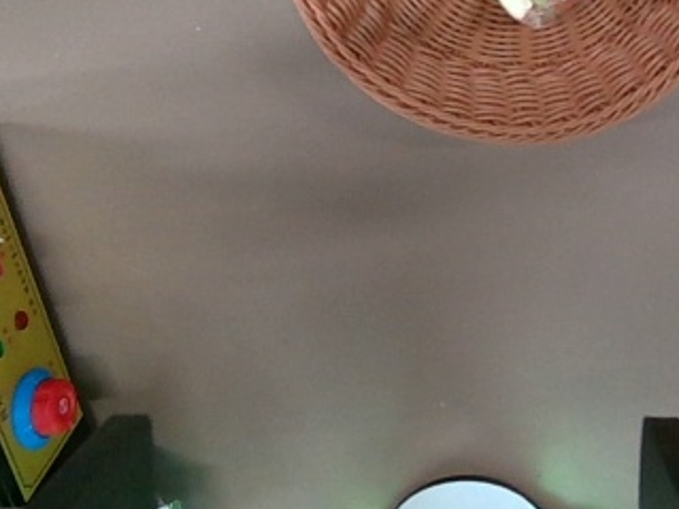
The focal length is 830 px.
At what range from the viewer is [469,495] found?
70.5 cm

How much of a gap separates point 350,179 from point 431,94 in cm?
11.1

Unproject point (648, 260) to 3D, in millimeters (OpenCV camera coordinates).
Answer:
(235, 6, 608)

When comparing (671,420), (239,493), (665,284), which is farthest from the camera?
(239,493)

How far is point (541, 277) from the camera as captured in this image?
629 millimetres

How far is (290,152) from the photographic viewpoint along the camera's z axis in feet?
2.001

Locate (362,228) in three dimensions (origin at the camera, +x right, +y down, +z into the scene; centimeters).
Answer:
(1.9, -2.0, 63.2)

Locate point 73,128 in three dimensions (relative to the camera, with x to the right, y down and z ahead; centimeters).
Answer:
(-19.0, -9.3, 62.7)

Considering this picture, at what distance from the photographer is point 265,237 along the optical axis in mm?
648

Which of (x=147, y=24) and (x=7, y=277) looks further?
(x=7, y=277)

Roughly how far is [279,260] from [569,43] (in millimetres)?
277

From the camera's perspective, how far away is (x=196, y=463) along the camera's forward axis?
0.770 metres

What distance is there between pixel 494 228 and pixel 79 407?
0.366 m

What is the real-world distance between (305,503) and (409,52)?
43.4cm

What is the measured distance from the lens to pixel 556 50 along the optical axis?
528 mm

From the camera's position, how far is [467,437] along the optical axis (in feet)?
2.345

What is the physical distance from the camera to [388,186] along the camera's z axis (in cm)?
61.0

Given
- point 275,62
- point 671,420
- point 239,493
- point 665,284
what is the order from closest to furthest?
point 671,420 → point 275,62 → point 665,284 → point 239,493

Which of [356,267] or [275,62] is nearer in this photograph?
[275,62]

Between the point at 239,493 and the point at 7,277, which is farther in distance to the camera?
the point at 239,493

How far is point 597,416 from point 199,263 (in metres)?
0.348

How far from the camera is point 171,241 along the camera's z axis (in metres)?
0.662

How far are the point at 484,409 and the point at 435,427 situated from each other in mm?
45
